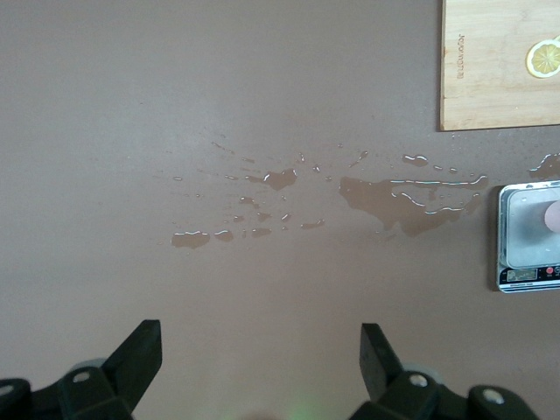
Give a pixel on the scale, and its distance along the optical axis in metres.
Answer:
(525, 237), 0.591 metres

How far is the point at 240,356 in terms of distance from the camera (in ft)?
2.25

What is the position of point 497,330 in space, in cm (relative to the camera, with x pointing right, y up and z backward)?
(42.6, -23.2, -66.8)

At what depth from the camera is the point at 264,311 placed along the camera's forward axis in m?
0.67

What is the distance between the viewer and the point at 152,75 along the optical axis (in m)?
0.59

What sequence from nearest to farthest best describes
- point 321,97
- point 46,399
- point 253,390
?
point 46,399 → point 321,97 → point 253,390

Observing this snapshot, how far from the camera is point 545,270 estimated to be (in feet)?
2.02

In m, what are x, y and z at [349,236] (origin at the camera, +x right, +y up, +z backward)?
(0.125, -0.043, -0.636)

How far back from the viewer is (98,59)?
58.3 centimetres

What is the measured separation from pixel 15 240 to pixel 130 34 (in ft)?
1.46

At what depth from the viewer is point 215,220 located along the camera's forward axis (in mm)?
635

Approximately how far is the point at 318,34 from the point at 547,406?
86.2cm

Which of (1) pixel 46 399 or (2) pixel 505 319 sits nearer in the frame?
(1) pixel 46 399

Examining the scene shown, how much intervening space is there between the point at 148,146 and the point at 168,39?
18.6 centimetres

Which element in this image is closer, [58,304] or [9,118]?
[9,118]

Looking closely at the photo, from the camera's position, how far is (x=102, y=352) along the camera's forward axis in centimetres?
68.8

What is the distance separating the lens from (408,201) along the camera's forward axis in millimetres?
622

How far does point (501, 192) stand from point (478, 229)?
0.08 m
